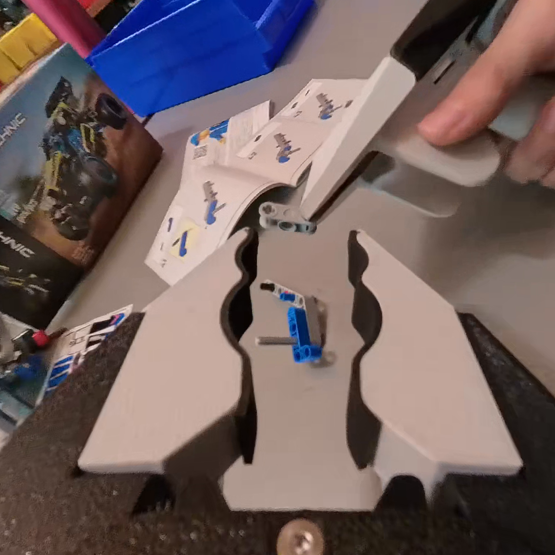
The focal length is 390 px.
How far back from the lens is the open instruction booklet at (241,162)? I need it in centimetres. 37.3 centimetres from the camera.
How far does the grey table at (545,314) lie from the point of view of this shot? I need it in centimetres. Estimated at 16.7 centimetres.
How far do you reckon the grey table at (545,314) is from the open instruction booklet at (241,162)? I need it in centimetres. 28.4 centimetres or so.
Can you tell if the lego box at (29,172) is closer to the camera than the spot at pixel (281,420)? No
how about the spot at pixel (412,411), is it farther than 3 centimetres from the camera Yes
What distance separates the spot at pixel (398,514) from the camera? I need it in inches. It's roughly 2.1 inches from the lens.
